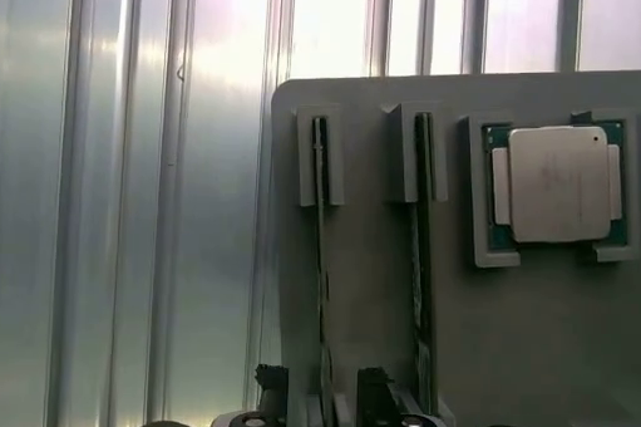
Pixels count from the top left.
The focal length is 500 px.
A gripper closing on the square silver processor needs an opening of about 3.9 centimetres.
